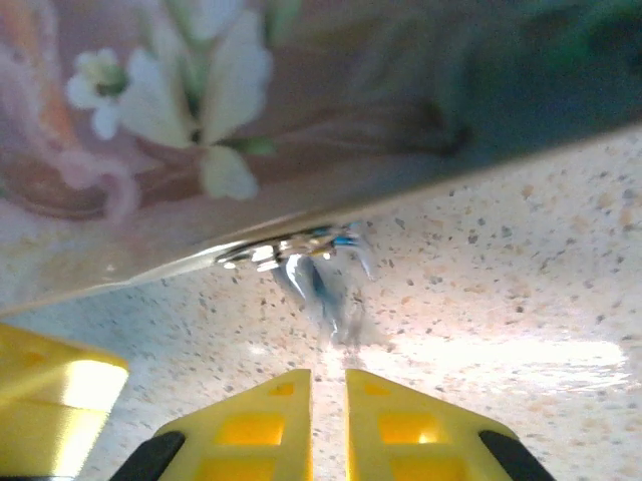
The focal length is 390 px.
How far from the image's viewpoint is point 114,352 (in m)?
0.199

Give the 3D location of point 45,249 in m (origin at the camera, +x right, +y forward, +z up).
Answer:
(-0.051, 0.072, -0.001)

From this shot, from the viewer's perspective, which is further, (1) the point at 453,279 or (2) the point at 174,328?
(2) the point at 174,328

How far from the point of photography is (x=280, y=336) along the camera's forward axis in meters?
0.160

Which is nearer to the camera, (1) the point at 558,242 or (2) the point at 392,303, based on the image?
(1) the point at 558,242

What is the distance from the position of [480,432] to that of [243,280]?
0.115m

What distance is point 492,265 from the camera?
125 millimetres

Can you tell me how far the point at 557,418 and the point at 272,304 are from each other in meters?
0.107

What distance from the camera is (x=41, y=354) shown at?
0.092m

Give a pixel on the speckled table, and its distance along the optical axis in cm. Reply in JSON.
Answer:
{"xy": [501, 302], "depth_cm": 12.6}

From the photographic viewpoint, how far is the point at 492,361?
13.2 centimetres

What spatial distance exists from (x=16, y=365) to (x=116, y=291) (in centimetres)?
10.3

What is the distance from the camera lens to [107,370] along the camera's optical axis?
98 mm

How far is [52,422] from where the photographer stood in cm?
10.1

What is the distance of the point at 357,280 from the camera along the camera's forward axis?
14.3cm

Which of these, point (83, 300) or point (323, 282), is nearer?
point (323, 282)

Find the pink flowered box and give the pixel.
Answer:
(300,110)

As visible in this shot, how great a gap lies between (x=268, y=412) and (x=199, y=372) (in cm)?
12.3

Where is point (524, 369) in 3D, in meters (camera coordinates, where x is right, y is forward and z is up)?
(0.066, 0.128, -0.041)
